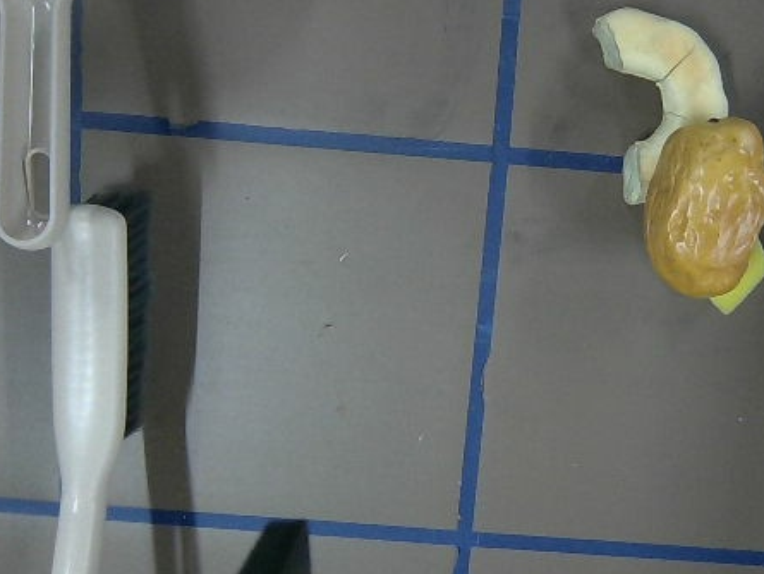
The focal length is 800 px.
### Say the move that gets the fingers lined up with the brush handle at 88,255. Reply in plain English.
Move 21.7 centimeters to the left and 3.0 centimeters up to align with the brush handle at 88,255.

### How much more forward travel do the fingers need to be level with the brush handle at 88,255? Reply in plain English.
Close to 24.4 centimeters.

